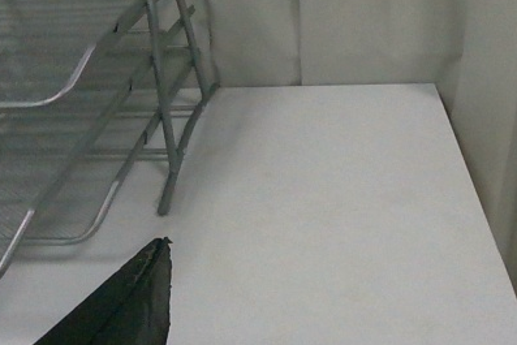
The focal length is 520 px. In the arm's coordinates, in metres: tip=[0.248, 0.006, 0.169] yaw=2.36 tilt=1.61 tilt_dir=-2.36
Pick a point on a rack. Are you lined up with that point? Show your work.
Rack: pixel (97, 54)
Spot straight below the gripper: below the image
Gap right in the image ≈ -0.179 m
Gap up in the image ≈ 0.294 m
Image right, in the arm's axes = (cos(yaw), sin(yaw)) = (cos(2.36), sin(2.36)) = (-0.710, 0.704)
Image up, in the arm's axes = (-sin(yaw), cos(yaw)) = (-0.704, -0.710)
Move = gap right × image right + gap up × image up = -0.179 × (-0.710, 0.704) + 0.294 × (-0.704, -0.710) = (-0.080, -0.335) m
New position = tip + move = (0.248, 0.006) + (-0.080, -0.335) = (0.168, -0.329) m
Length of the move = √((-0.080)² + (-0.335)²) = 0.344 m
Lined up (within 0.02 m)? 0.344 ≥ 0.02, so no
